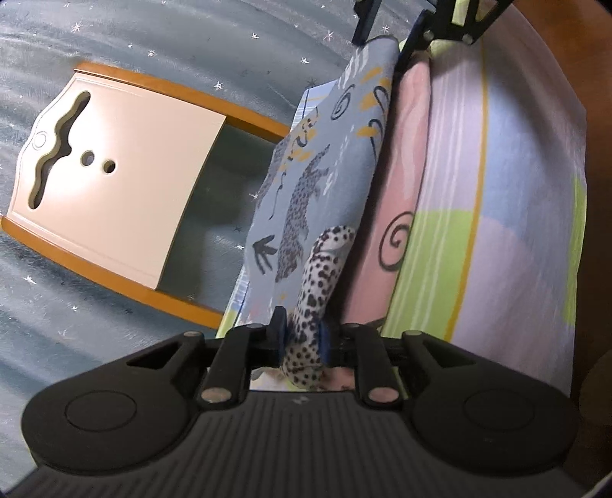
Give the pixel coordinates of a pastel striped sheet. Answer: (497, 191)
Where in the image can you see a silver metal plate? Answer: No silver metal plate visible.
i need the depth for the pink cloth
(in m) Answer: 0.155 meters.
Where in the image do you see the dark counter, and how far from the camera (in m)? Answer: Not found.
